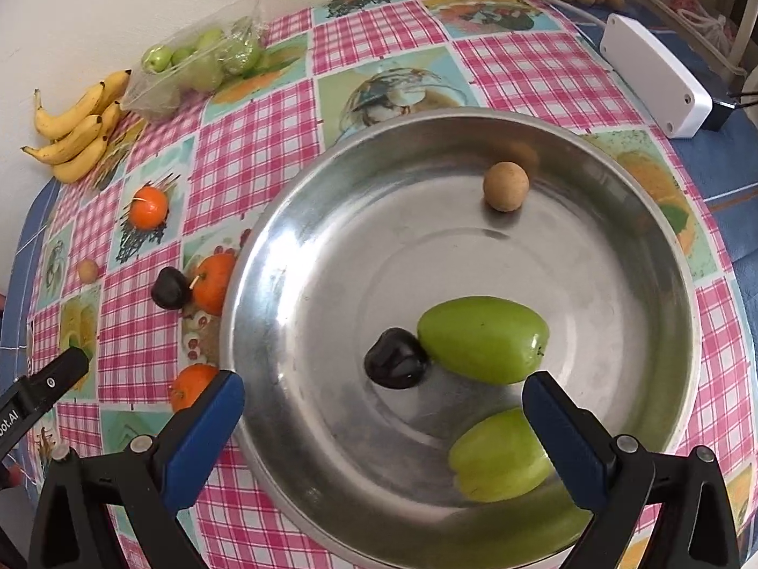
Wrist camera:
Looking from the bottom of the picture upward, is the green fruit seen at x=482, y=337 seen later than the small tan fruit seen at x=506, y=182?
no
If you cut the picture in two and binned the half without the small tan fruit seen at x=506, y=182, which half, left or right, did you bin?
left
